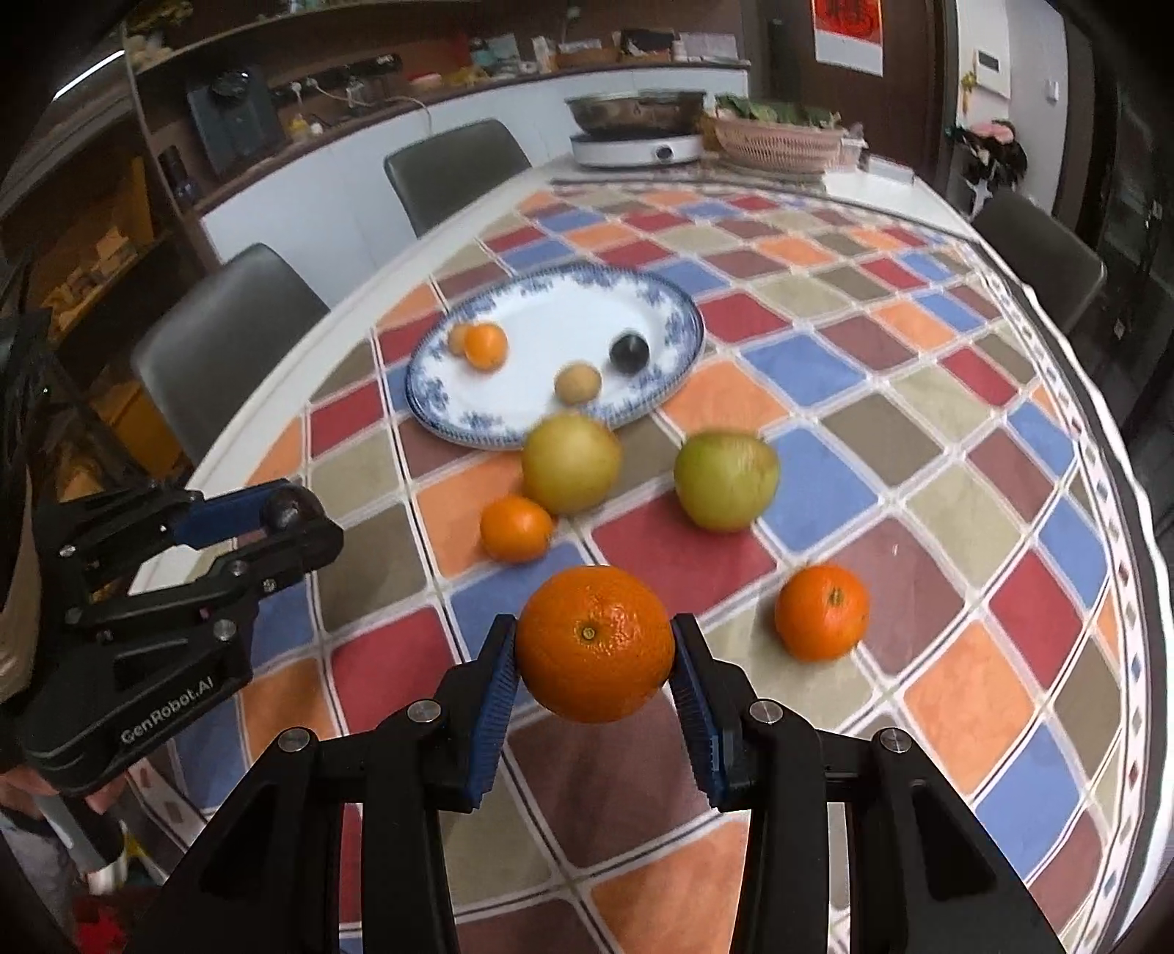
### How far away from the viewer does the blue-and-white plate sit? In millimeters, please. Leave out the unit.
338

### Compared to 90 millimetres, is the orange at 593,654 wider?
No

### If I drew a straight line from the orange at 593,654 to the blue-and-white plate at 560,316, how long would it be? In millimeters, please. Leave out the unit.
306

